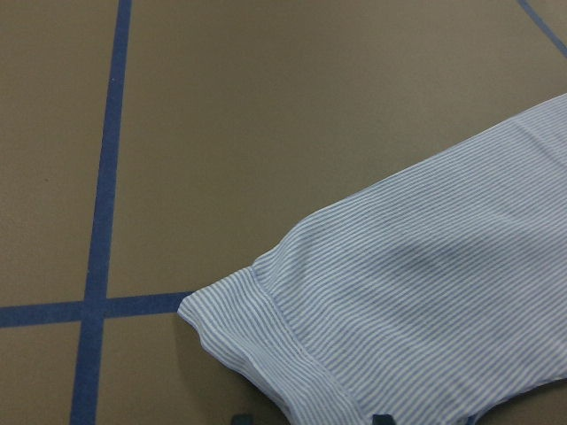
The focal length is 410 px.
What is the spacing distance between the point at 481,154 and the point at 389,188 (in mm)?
83

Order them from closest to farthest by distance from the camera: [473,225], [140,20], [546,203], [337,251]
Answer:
[337,251] → [473,225] → [546,203] → [140,20]

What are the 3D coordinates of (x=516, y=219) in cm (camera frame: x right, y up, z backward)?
(14.7, -0.3, -26.0)

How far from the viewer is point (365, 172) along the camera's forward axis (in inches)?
10.49

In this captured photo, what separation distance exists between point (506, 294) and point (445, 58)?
0.712 ft

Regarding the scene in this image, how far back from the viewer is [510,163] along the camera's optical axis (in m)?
0.289

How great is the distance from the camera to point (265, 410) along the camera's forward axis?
179 mm

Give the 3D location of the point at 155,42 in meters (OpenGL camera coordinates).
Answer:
(-0.097, 0.130, -0.310)

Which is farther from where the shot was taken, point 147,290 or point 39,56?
point 39,56

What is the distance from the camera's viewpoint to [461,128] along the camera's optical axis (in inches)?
11.94

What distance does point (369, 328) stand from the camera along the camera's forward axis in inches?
8.08

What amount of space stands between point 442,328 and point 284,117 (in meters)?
0.167

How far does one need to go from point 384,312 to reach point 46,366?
0.519ft

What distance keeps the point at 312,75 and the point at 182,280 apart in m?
0.190

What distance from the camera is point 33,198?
0.727ft

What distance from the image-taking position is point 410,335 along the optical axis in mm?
206

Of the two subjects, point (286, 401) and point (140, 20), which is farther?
point (140, 20)

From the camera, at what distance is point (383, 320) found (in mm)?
209

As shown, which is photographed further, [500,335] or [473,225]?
[473,225]

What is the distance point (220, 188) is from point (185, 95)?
3.29 inches

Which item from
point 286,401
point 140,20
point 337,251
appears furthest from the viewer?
point 140,20

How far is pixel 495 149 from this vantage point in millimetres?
295

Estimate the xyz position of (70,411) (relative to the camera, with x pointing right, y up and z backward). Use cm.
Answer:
(-8.8, -8.1, -16.9)
